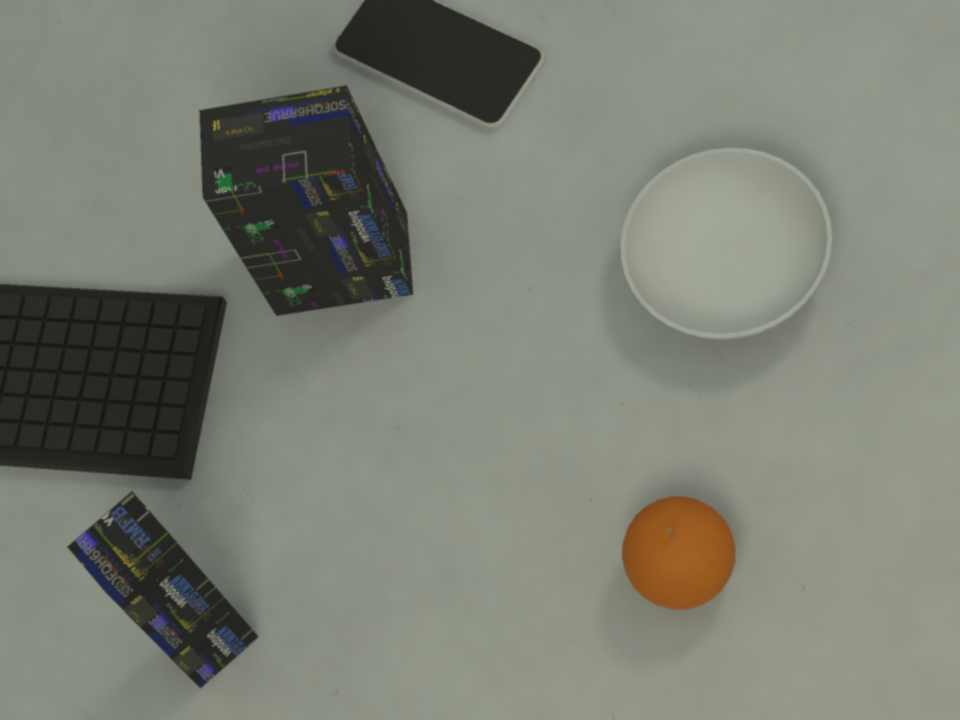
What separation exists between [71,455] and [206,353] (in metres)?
0.113

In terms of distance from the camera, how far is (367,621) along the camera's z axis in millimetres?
1667

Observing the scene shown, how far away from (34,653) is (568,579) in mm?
355

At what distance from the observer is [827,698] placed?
1.589 m

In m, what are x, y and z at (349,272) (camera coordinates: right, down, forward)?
(-0.086, -0.058, 1.718)

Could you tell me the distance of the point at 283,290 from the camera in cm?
173.4

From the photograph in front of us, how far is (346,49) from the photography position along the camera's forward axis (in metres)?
1.835

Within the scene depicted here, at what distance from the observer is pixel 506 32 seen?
1.825 metres

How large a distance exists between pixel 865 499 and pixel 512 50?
41.2 centimetres

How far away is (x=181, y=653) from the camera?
161.6cm

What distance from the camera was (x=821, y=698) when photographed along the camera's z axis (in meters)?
1.590

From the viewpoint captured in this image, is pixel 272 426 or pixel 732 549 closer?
pixel 732 549

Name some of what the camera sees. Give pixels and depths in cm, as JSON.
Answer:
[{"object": "bowl", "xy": [726, 243], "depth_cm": 172.2}]

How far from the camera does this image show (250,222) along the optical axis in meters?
1.644

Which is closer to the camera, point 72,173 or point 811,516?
point 811,516

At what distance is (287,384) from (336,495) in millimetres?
90

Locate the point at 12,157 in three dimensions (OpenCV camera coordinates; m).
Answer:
(-0.334, -0.145, 1.862)

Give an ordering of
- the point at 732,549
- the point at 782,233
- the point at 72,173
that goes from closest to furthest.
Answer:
1. the point at 732,549
2. the point at 782,233
3. the point at 72,173
